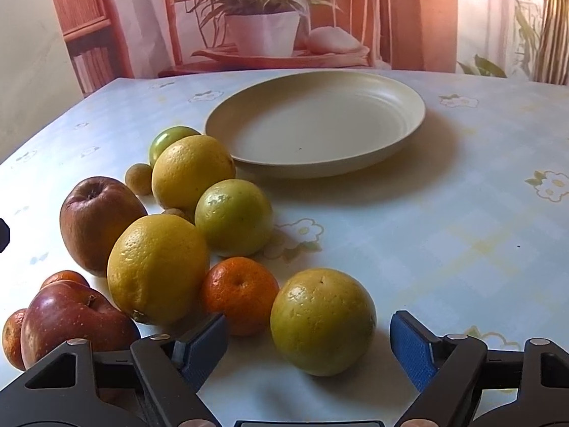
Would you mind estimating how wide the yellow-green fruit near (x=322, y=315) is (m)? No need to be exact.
0.04 metres
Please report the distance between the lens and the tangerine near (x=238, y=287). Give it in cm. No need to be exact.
17 centimetres
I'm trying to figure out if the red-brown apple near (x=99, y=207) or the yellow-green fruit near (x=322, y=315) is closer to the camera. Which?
the yellow-green fruit
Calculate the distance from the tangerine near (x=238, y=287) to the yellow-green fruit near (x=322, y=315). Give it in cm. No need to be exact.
5 centimetres
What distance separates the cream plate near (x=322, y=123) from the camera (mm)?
343 millimetres
